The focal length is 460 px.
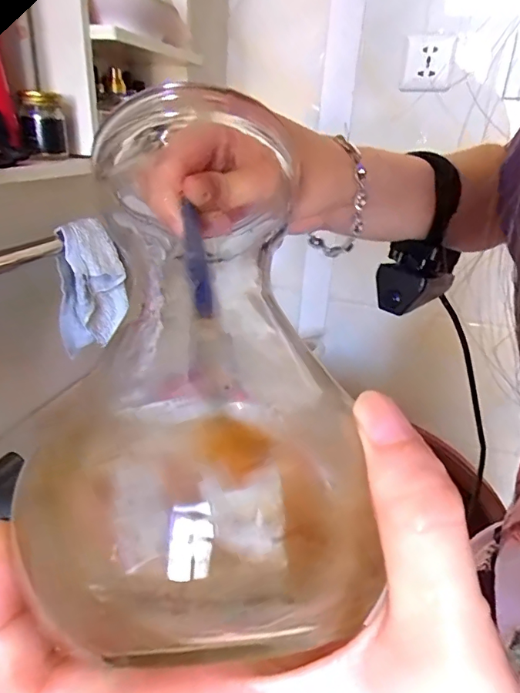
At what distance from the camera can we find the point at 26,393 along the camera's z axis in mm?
575

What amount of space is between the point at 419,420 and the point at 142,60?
0.88 m

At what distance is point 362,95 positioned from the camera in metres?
0.82

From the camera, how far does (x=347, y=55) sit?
836 mm

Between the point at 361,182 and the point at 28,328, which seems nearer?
the point at 361,182

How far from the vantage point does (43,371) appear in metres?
0.58

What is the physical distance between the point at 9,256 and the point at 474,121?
2.612 feet

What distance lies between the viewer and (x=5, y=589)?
0.10 meters

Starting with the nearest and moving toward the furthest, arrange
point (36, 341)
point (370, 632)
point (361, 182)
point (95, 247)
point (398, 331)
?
point (370, 632), point (361, 182), point (95, 247), point (36, 341), point (398, 331)

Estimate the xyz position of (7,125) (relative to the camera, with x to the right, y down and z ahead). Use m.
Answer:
(-0.205, -0.179, 0.372)

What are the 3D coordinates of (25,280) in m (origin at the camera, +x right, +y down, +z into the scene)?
(-0.231, -0.065, 0.453)

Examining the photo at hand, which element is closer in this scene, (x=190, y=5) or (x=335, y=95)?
(x=190, y=5)

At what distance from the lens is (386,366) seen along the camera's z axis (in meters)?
1.04

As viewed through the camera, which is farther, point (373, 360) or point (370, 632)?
point (373, 360)

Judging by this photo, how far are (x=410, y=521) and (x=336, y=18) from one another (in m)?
0.93

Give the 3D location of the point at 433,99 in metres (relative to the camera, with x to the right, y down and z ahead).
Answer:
(0.308, -0.439, 0.818)

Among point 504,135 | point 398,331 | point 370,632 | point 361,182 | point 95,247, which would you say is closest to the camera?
point 370,632

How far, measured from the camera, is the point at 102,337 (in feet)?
1.77

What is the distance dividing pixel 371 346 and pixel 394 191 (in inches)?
29.80

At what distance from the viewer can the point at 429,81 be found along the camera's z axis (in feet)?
2.65

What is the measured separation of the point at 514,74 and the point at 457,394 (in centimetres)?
63.0

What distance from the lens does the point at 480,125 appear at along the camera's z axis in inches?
31.94

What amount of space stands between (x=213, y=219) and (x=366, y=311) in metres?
0.84
